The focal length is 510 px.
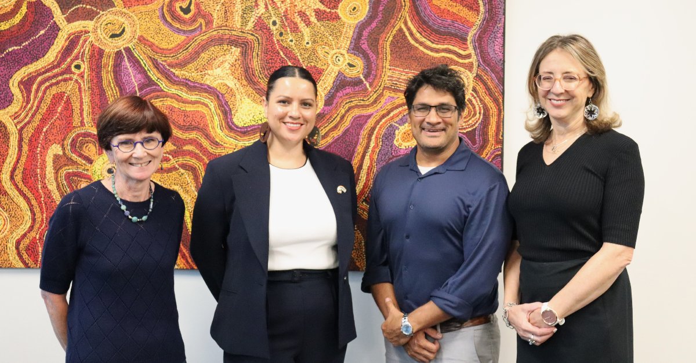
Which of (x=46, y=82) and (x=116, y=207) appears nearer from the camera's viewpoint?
(x=116, y=207)

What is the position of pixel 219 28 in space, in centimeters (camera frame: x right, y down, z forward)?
(-60, -71, 235)

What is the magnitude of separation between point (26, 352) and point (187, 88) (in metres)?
1.57

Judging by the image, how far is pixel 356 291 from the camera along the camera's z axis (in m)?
2.37

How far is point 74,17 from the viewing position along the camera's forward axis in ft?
7.86

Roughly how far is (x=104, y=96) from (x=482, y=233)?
185cm

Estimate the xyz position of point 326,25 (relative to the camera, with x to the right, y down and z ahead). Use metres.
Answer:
(-0.10, -0.71, 2.31)

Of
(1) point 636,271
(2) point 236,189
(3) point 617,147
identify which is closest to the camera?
(3) point 617,147

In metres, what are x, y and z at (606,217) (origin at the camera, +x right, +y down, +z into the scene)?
(0.76, 0.11, 1.49)

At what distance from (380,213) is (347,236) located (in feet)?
0.59

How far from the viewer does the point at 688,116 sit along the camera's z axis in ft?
7.27

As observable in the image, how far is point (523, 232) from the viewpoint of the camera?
1.67 metres

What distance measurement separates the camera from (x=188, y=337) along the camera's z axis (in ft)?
8.12

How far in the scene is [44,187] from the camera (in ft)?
8.01

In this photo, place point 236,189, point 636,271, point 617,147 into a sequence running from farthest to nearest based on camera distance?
point 636,271 > point 236,189 > point 617,147

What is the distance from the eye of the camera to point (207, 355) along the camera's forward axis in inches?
97.3

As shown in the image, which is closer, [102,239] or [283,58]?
[102,239]

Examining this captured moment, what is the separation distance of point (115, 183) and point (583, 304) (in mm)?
1518

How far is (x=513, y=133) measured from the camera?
7.48 ft

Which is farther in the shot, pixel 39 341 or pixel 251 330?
pixel 39 341

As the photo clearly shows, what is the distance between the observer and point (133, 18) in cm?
238

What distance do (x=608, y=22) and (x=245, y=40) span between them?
1.63 metres

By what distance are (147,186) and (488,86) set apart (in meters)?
1.46
